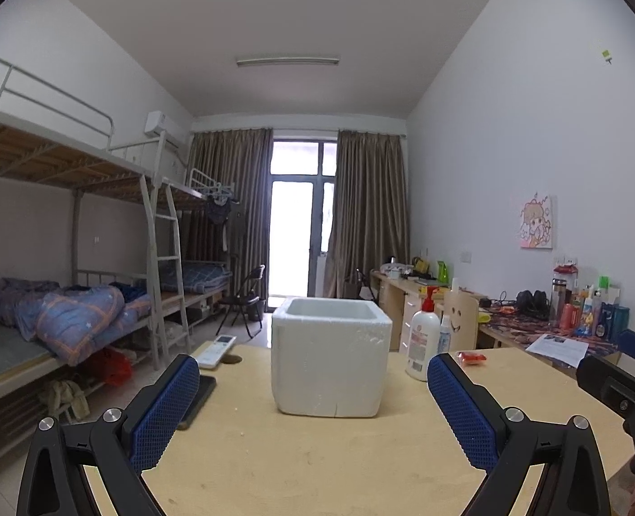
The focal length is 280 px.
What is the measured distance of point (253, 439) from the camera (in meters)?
0.31

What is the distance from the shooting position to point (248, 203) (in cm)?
378.6

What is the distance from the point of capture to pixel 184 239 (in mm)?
3801

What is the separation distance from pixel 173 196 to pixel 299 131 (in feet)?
7.26

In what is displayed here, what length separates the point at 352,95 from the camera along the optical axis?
330.6 cm

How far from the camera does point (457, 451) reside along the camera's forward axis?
10.79 inches

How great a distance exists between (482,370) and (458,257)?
1.95 m

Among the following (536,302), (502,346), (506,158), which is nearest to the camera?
(502,346)

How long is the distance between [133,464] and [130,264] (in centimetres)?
339.3

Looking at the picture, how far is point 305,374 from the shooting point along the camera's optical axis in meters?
0.37

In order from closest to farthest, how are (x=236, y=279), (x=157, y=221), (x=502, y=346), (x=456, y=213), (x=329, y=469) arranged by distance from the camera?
(x=329, y=469), (x=502, y=346), (x=456, y=213), (x=157, y=221), (x=236, y=279)

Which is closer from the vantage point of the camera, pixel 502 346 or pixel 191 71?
pixel 502 346

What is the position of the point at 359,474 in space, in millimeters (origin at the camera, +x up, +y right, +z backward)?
(-253, 51, -249)

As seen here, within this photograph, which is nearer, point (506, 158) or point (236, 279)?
point (506, 158)

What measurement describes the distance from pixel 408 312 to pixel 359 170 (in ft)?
7.95

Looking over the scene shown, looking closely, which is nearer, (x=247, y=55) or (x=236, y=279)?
(x=247, y=55)

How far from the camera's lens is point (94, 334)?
0.96m

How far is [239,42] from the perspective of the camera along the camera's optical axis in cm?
219.1

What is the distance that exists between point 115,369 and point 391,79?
12.876ft

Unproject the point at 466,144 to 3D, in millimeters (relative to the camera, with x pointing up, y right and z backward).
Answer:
(1031, 1328, -2071)

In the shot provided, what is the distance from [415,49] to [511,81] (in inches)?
53.06

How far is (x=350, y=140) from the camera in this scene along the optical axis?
12.412 ft

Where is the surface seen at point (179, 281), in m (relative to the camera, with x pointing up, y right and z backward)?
(-0.167, -1.060, -1.949)
